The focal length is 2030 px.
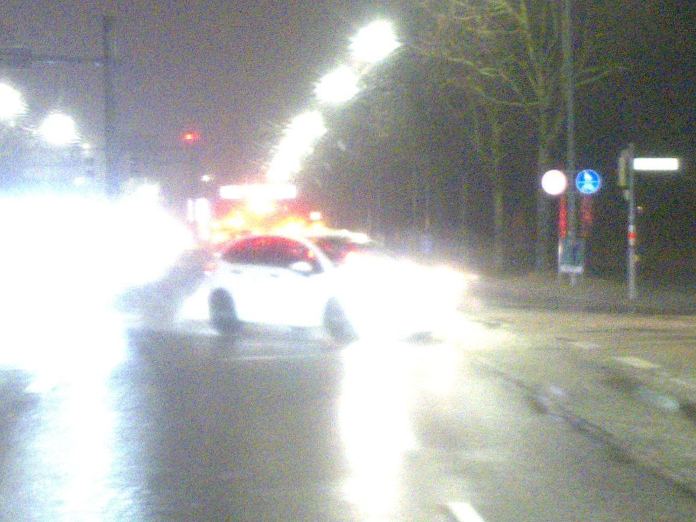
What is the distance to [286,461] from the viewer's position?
13513 millimetres

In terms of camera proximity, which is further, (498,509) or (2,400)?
(2,400)

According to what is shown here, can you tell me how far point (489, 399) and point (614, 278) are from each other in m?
35.4

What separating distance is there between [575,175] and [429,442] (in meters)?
38.9

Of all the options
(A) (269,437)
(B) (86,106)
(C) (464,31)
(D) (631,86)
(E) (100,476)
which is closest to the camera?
(E) (100,476)

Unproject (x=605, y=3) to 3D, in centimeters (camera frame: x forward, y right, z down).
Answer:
(5782, 729, -724)

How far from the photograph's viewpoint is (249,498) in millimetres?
11875

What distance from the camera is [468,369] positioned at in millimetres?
22097

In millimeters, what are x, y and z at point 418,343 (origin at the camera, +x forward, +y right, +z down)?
(27886, 974, 1129)

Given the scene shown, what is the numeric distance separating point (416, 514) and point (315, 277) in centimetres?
1691

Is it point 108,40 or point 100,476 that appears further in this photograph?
point 108,40

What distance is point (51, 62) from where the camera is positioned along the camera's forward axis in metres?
45.4

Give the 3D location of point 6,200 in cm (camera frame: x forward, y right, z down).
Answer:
(4181, -708, -125)

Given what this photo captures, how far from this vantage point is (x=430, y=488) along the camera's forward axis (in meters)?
12.4

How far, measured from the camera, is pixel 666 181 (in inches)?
1822

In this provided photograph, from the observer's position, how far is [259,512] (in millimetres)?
11222

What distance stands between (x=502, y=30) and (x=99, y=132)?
16977 mm

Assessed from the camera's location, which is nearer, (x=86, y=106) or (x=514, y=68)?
(x=86, y=106)

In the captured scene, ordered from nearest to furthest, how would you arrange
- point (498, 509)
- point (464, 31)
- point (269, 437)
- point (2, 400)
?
point (498, 509), point (269, 437), point (2, 400), point (464, 31)

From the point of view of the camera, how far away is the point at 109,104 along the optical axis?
4190cm

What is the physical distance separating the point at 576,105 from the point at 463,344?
27339 millimetres

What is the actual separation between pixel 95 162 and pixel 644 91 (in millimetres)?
16983

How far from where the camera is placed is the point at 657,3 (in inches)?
2320
